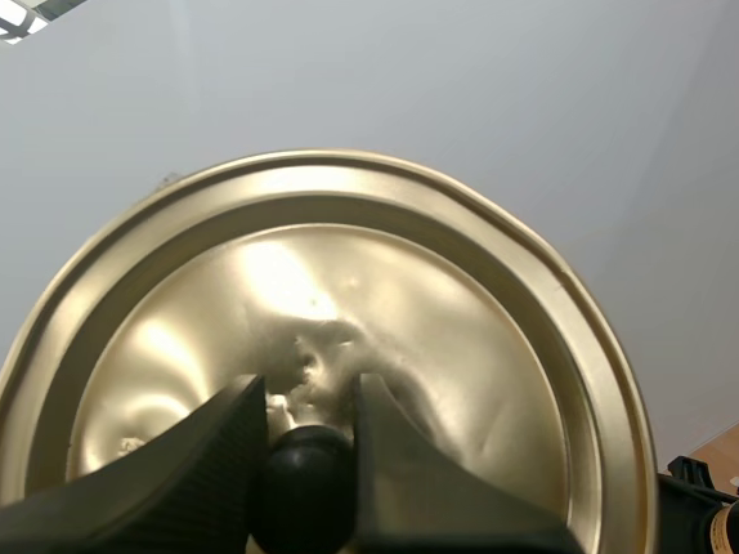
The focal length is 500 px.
From the viewpoint of this shot, is the spot at (422, 403) under 20 cm away? -> Yes
Am I right that the lid @ (444, 311) is closer to the camera than the spot at (142, 119), or not? -> Yes
Pick the farther one: the spot at (246, 285) or the spot at (67, 70). Tell me briefly. -> My answer is the spot at (67, 70).
How far does the spot at (502, 75) sit from the lid @ (444, 311)? Tell me briefly. -> roughly 41.4 cm
The spot at (502, 75) is how far from the camera? Tell me briefly. -> 48.9 cm.
distance camera the spot at (395, 432)
Tell me briefly. -> I'd estimate 9.0 cm.
If I drew a straight line from the spot at (395, 432) to the spot at (422, 403), how long would it be? Tell me briefly. -> 5.5 cm or so.
the depth at the spot at (85, 175)? Tell me briefly. -> That's 44.4 cm.
